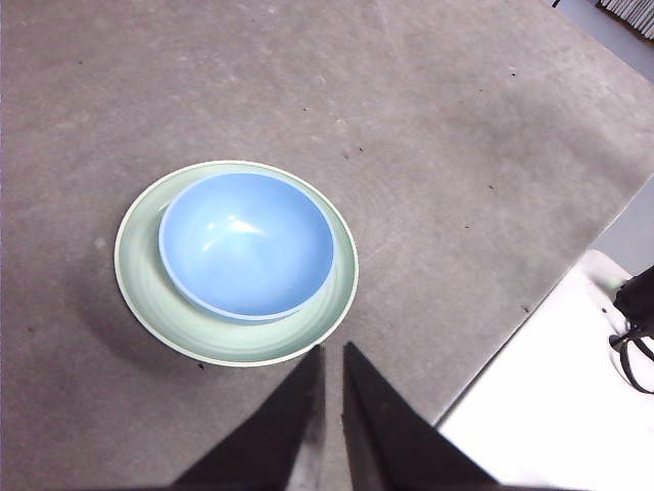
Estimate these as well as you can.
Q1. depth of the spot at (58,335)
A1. 34.2 centimeters.

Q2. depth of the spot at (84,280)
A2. 36.9 centimeters.

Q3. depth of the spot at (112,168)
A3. 43.2 centimeters.

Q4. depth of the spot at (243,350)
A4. 36.1 centimeters.

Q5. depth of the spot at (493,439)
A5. 39.1 centimeters.

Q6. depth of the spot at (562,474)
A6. 39.2 centimeters.

